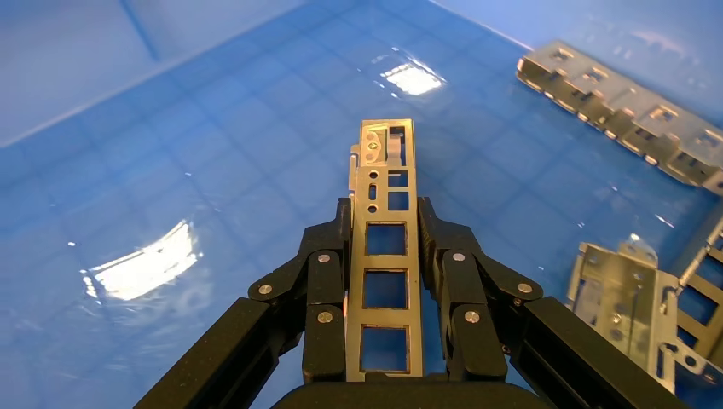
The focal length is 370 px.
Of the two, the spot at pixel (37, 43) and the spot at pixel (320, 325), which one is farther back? spot at pixel (37, 43)
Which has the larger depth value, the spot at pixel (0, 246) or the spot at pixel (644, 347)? spot at pixel (0, 246)
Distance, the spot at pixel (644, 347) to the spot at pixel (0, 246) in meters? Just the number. 0.281
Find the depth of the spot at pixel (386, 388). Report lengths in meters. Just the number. 0.067
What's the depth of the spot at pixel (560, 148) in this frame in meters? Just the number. 0.195
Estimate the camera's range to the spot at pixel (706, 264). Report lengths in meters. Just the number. 0.155
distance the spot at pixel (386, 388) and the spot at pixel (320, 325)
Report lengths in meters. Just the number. 0.028
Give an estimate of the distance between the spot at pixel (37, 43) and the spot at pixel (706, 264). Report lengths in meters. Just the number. 0.344
